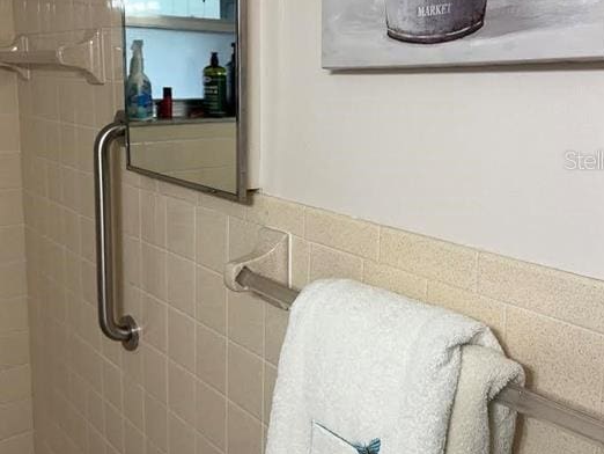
Question: From this vantage point, how far off is the chrome grab bar at x=105, y=241? [m] Answer in a sentence.
Answer: The distance between the lens and the chrome grab bar at x=105, y=241 is 1.96 meters.

Question: Tell me how far into the scene the rectangular mirror frame at x=238, y=12 sits, measured from the camera. [m] Answer in a sentence.
Answer: In this image, the depth of the rectangular mirror frame at x=238, y=12 is roughly 1.57 meters.

Question: What's the real length of the chrome grab bar at x=105, y=241, longest dimension? [m] Answer in a sentence.
Answer: From one end to the other, the chrome grab bar at x=105, y=241 is roughly 0.46 meters.

Question: Quick one: depth of the wall-mounted mirror at x=189, y=12? [m] Answer in a sentence.
Answer: In this image, the depth of the wall-mounted mirror at x=189, y=12 is roughly 1.72 meters.

